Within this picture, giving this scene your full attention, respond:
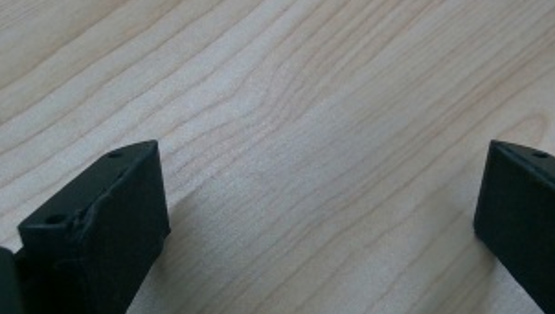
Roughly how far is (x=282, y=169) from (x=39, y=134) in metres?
0.070

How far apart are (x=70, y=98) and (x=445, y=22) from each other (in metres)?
0.121

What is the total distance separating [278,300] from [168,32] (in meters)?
0.091

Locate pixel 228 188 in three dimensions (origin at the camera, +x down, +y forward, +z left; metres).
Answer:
(0.009, 0.109, 0.013)

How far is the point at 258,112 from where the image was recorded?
0.119m

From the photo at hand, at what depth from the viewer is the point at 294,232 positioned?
0.339 feet

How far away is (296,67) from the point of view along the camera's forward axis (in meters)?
0.126

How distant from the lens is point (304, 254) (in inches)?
3.97

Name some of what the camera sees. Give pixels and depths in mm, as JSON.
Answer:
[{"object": "light wooden table", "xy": [322, 70], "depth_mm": 125}]

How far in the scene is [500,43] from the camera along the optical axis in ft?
0.420

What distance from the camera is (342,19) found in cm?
13.3

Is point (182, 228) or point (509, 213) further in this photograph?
point (182, 228)

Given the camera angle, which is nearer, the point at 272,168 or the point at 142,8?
the point at 272,168

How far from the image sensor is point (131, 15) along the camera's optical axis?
136 mm

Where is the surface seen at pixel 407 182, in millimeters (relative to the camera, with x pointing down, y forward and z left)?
(7, 108, -36)

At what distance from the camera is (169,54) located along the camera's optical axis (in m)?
0.129

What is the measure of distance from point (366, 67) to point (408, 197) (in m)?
0.044

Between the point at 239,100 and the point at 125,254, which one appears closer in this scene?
the point at 125,254
